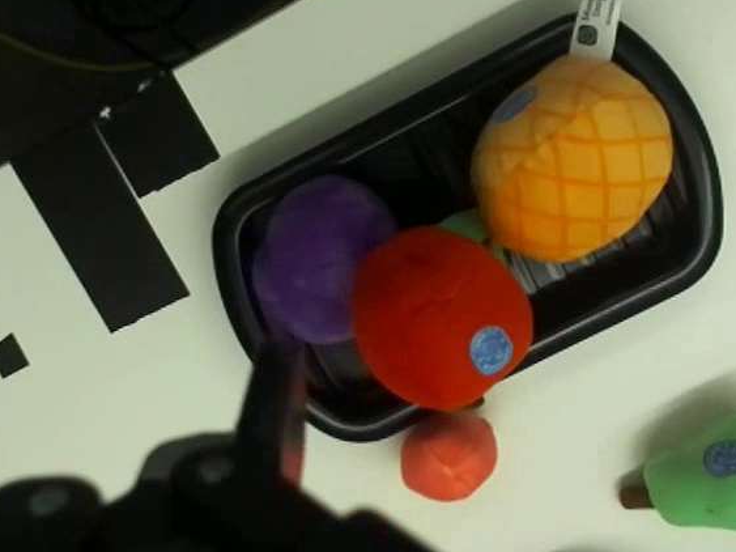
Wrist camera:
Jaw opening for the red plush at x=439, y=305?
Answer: 7.4 centimeters
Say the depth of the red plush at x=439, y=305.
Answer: 40.3 centimeters
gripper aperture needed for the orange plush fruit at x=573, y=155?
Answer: 9.4 centimeters
